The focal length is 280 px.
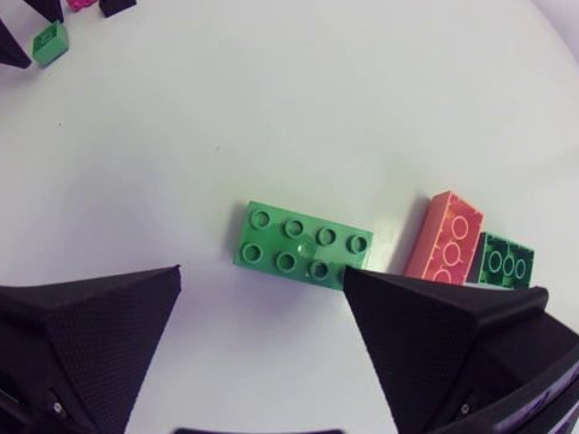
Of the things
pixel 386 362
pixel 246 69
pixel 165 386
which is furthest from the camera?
pixel 246 69

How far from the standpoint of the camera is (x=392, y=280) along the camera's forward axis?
0.082 metres

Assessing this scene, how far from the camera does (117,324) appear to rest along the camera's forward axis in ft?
0.198

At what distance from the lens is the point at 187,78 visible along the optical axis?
0.152m

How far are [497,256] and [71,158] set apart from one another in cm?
28.7

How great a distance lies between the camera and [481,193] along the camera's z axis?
16.2 centimetres

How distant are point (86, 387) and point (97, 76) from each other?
0.667ft

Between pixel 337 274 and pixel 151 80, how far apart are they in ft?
0.544

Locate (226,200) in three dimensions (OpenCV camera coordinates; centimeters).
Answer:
(-3.4, -0.9, 14.7)

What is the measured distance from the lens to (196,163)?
0.147 meters

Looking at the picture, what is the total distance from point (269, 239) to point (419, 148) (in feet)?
0.370

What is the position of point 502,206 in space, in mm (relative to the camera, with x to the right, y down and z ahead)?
(164, -5, 164)

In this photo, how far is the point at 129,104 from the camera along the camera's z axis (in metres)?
0.147

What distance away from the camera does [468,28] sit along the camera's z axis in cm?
18.5

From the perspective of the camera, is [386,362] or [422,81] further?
[422,81]

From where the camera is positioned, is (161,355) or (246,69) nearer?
(161,355)

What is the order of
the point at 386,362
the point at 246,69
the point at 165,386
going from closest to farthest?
the point at 386,362 < the point at 165,386 < the point at 246,69

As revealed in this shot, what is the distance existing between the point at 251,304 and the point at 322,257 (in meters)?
0.047

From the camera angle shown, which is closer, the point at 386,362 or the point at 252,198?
the point at 386,362

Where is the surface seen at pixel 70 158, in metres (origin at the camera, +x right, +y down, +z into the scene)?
(-0.148, -0.038, 0.140)

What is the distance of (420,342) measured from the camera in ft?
0.203

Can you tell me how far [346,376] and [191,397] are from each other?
0.094 metres

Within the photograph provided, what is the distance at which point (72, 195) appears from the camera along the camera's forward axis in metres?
0.138
